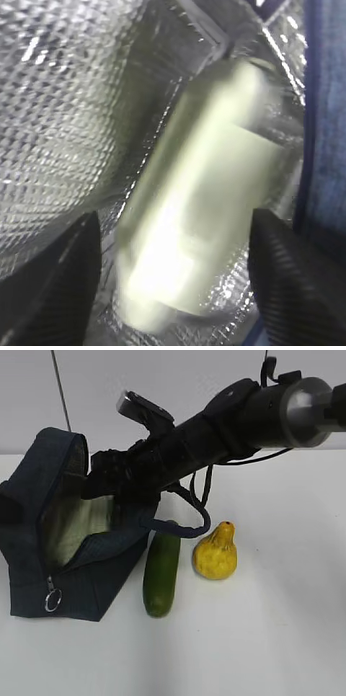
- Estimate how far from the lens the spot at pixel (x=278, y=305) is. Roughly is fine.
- 4 inches
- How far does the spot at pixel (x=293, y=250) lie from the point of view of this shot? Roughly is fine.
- 4 inches
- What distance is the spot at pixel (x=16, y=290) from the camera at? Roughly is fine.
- 3 inches
